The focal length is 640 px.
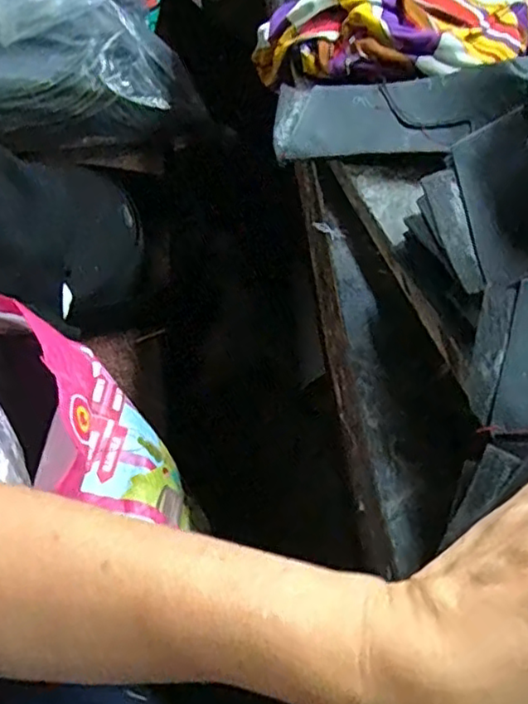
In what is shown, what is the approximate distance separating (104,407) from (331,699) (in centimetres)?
31.1

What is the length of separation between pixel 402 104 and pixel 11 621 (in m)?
0.397

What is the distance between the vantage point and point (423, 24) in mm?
485

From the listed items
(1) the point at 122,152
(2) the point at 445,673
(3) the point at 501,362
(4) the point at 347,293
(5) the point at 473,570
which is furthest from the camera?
(1) the point at 122,152

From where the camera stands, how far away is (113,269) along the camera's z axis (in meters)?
0.653

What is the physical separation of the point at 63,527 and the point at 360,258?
244 mm

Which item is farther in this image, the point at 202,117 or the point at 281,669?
the point at 202,117

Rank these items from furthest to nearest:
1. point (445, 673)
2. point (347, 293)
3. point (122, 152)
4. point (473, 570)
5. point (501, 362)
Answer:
point (122, 152) > point (347, 293) > point (501, 362) > point (473, 570) > point (445, 673)

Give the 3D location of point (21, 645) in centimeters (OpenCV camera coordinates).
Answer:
(-9.9, 11.9, 26.6)

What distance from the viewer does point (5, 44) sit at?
745 millimetres

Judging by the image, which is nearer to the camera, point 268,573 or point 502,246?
point 268,573

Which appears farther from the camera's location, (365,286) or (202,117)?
(202,117)

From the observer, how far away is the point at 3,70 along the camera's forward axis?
71.6 cm

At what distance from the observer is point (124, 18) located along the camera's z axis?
28.83 inches

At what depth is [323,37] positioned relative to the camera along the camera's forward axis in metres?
0.503

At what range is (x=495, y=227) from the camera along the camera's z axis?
0.321m

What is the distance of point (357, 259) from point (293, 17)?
0.835 ft

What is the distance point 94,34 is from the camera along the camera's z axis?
2.355 feet

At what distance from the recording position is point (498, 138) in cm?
32.4

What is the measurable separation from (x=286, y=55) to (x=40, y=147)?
14.61 inches

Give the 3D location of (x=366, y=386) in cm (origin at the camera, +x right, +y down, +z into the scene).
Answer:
(5.9, 2.0, 36.4)

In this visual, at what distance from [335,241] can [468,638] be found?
0.259 m

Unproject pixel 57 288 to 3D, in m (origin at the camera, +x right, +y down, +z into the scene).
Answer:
(-0.179, -0.055, 0.552)
